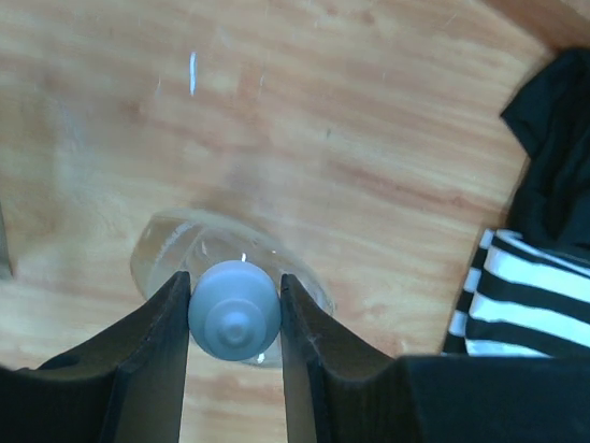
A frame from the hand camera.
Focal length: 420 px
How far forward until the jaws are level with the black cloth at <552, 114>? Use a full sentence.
In the pointing direction, the distance still to close between the jaws and the black cloth at <552, 114> is 0.20 m.
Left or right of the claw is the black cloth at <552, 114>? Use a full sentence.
With respect to the fingers, the black cloth at <552, 114> is located on the right.
